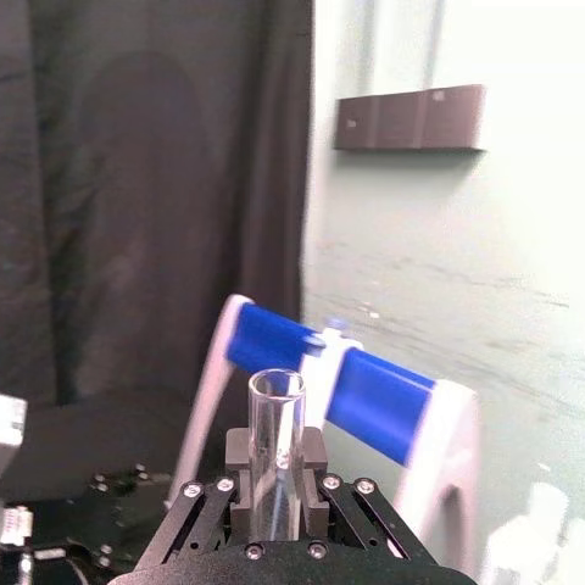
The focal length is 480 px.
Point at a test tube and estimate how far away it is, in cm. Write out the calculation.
Pixel: (268, 456)
Opposite edges: (250, 455), (301, 455)
Size in pixels = 301 - 250 = 51 px
Physical size ≈ 1.5 cm
Distance from the camera = focal length × physical size / size in pixels = 480 × 1.5 / 51 = 14.1 cm
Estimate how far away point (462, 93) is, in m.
0.67
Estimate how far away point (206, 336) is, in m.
0.93
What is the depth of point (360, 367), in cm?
41.1
